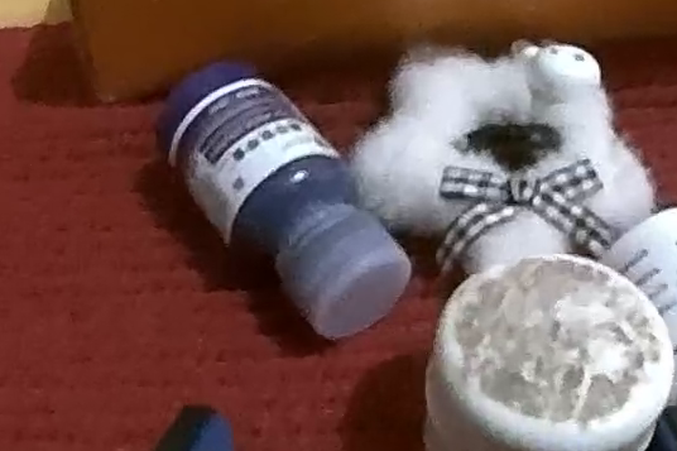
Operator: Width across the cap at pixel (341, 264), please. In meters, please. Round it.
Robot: 0.02m
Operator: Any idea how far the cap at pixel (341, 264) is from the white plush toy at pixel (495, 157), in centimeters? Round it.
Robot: 4cm
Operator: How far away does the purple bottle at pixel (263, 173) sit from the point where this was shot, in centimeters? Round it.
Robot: 13cm
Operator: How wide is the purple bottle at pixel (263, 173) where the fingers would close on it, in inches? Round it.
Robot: 1in
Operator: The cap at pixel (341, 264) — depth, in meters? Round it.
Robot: 0.13m
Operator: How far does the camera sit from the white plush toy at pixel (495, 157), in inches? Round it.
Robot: 6in
